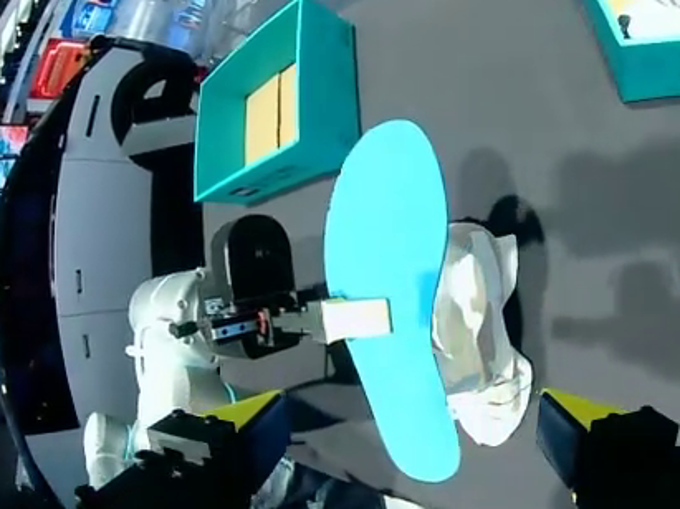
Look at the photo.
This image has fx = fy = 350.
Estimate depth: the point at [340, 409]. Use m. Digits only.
0.621
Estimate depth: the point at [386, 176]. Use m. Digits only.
0.220
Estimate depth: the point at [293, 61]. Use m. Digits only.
0.696
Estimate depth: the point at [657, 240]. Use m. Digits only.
0.272
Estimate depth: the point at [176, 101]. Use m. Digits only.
2.541
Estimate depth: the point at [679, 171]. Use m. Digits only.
0.247
